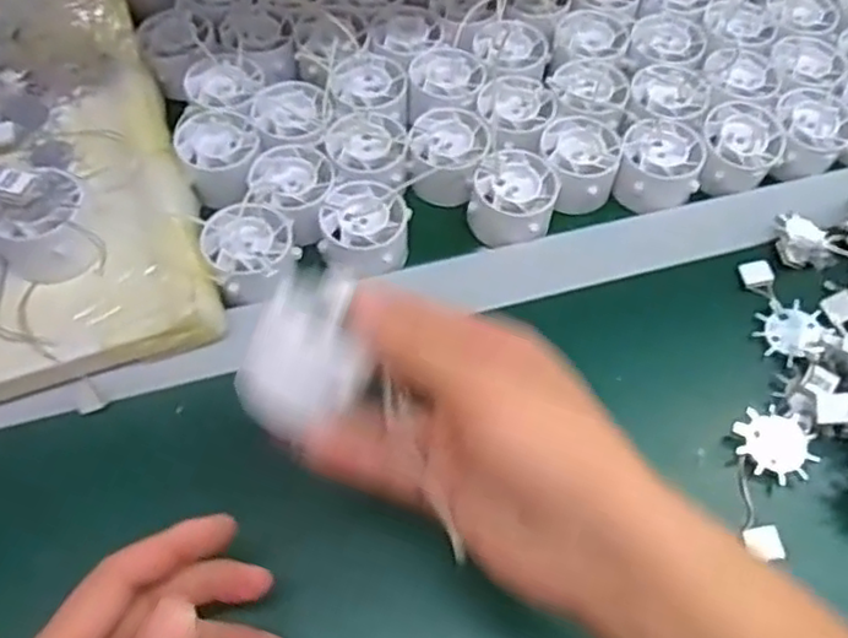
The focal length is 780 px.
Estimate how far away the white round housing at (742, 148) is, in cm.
48.3
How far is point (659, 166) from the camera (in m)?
0.465
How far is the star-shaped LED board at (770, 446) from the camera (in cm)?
39.6
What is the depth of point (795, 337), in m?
0.424
